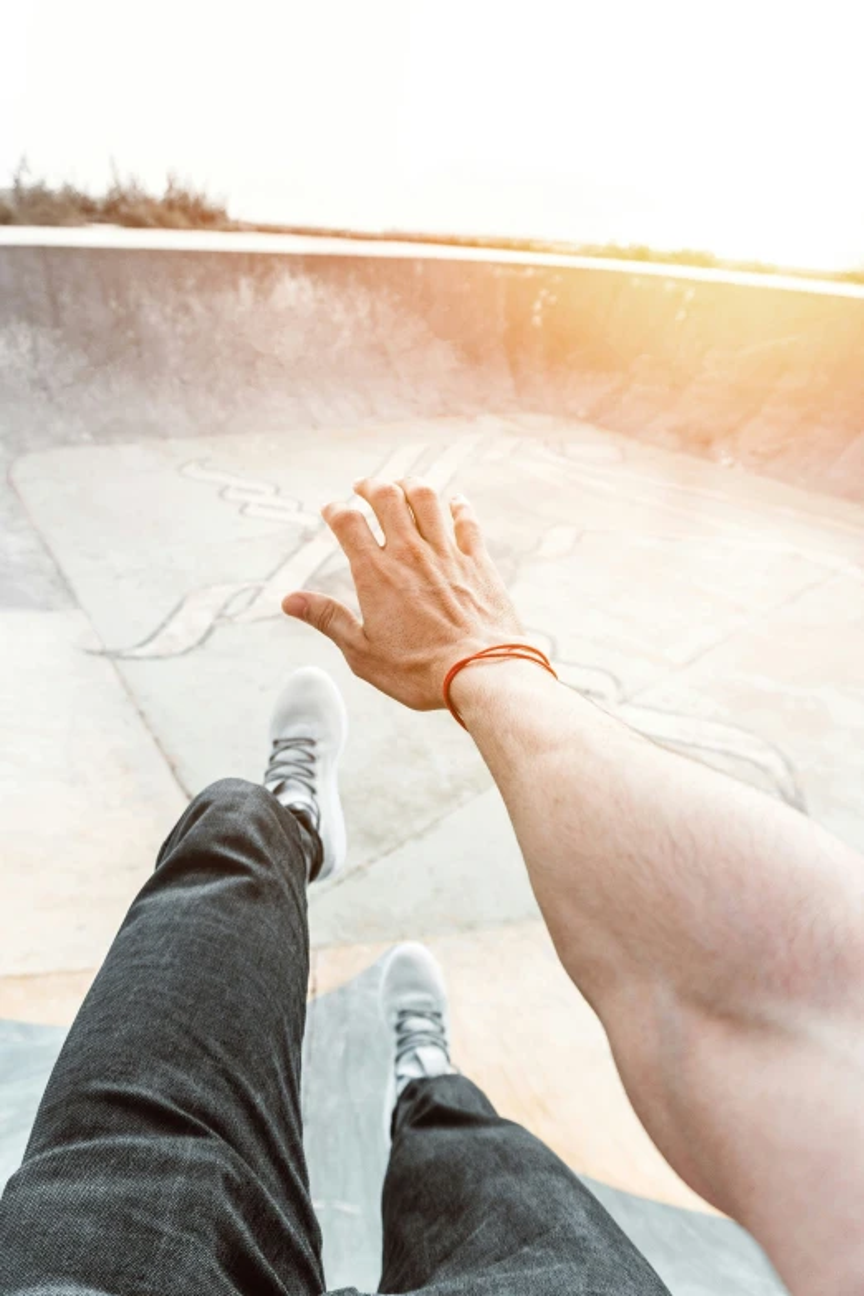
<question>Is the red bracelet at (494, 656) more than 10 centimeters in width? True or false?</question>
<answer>False</answer>
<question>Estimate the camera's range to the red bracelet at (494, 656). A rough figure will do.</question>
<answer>55 centimeters</answer>
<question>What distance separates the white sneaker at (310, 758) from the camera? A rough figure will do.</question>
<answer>97 centimeters</answer>
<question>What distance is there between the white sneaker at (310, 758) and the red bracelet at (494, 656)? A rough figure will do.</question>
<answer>47 centimeters</answer>
